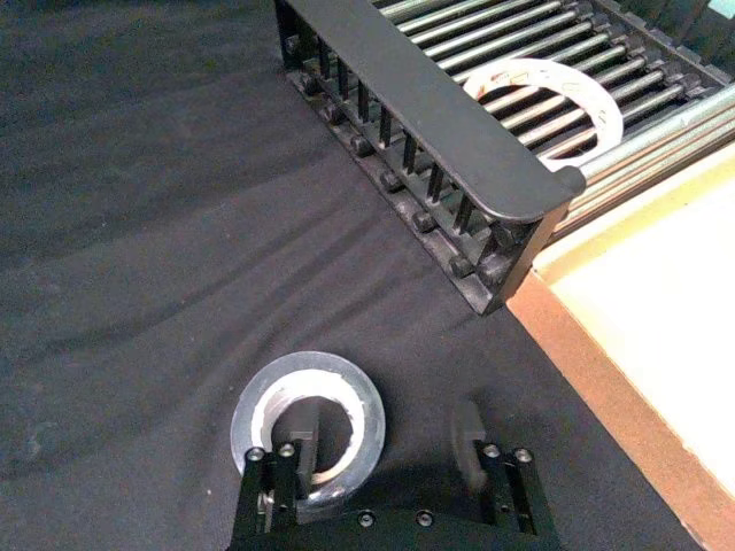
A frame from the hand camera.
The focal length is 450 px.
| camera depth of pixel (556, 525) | 18 cm |
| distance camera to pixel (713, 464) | 19 cm |
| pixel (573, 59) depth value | 31 cm |
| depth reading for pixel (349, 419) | 19 cm |
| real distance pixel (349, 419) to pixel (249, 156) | 17 cm |
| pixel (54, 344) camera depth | 21 cm |
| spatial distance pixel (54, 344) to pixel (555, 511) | 24 cm |
